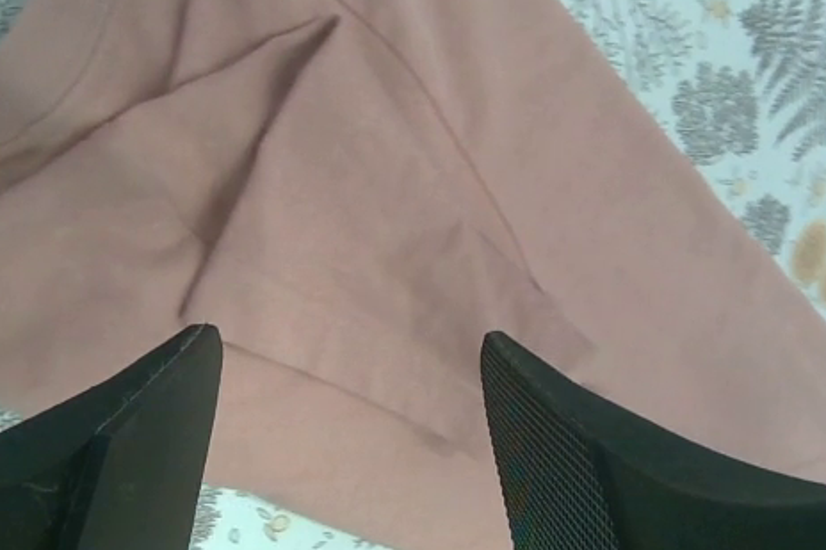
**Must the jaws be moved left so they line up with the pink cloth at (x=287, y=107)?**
Yes

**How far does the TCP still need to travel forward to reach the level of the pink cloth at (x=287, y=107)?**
About 10.7 cm

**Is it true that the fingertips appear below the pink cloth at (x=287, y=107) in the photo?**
Yes

